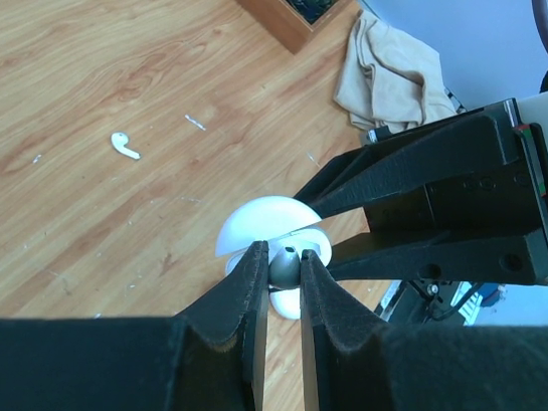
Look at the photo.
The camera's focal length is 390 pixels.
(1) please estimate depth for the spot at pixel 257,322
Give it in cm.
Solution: 9.1 cm
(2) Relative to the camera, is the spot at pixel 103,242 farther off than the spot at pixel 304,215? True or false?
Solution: true
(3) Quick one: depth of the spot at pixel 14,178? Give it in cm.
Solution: 34.3 cm
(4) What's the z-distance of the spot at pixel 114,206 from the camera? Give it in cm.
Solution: 37.0 cm
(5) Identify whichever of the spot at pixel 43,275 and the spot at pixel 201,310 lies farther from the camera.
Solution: the spot at pixel 43,275
